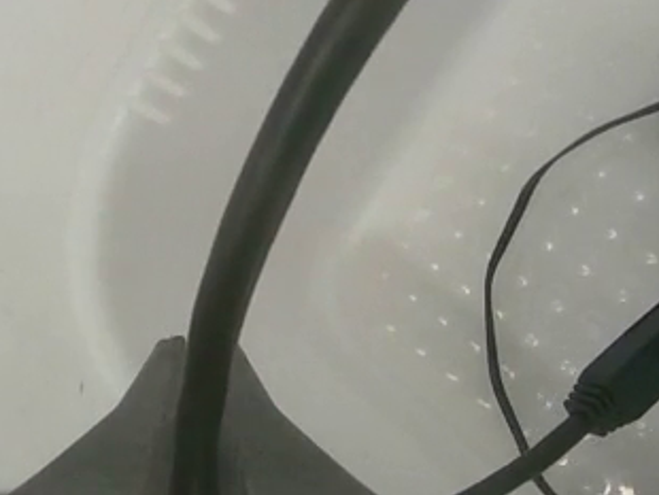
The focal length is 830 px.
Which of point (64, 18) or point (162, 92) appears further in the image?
point (64, 18)

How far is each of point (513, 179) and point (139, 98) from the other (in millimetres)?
169

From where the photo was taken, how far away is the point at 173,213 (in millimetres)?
317

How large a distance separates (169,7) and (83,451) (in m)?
0.240

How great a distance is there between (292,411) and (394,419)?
5.4 centimetres

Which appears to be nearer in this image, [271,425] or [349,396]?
[271,425]

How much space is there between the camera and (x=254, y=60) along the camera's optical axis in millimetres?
328

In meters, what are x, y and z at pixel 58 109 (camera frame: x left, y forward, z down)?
(0.180, 0.534, -0.092)

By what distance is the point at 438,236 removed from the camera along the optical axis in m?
0.388

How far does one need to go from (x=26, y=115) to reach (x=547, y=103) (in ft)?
1.134

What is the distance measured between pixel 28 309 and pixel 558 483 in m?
0.330

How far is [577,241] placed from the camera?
36.1 centimetres

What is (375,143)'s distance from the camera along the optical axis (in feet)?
1.305

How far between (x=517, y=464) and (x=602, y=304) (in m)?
0.079

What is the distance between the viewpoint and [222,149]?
0.332 metres

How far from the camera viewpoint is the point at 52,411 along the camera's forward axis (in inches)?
18.91

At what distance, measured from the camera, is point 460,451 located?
36.2 cm

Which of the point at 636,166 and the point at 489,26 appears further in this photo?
the point at 489,26

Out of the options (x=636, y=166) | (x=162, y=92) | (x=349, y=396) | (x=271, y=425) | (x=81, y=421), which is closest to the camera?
(x=271, y=425)

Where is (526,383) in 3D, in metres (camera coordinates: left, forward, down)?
(-0.080, 0.357, 0.056)

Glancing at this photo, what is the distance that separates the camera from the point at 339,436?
0.392 meters

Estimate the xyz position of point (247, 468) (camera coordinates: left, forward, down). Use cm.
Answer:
(0.9, 8.8, 2.4)

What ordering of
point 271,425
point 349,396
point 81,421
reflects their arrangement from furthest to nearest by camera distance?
point 81,421 → point 349,396 → point 271,425
